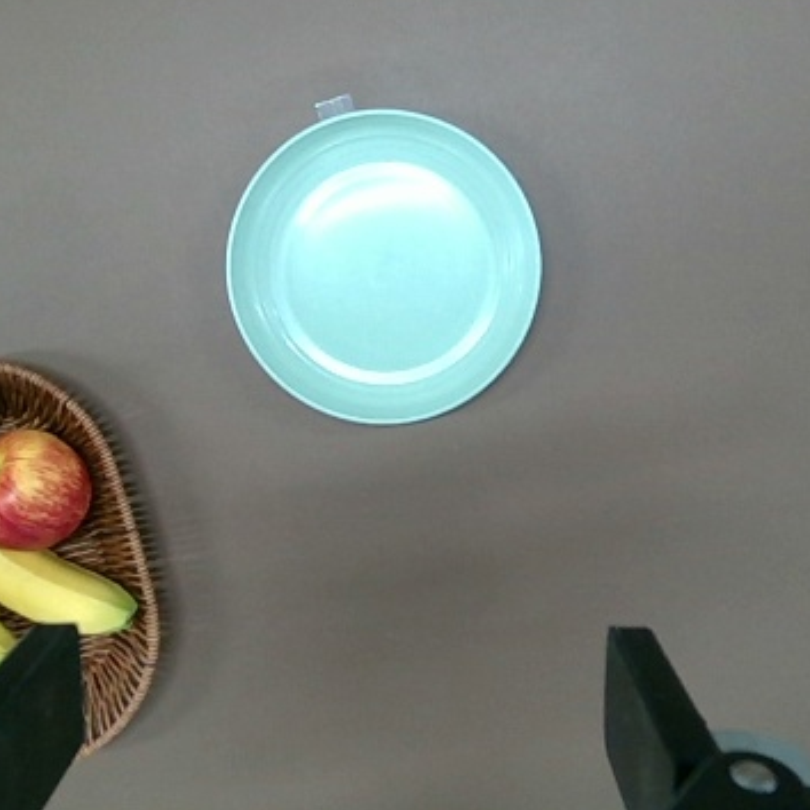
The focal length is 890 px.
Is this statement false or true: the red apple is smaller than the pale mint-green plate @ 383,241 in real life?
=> true
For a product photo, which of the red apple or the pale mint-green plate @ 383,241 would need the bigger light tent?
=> the pale mint-green plate
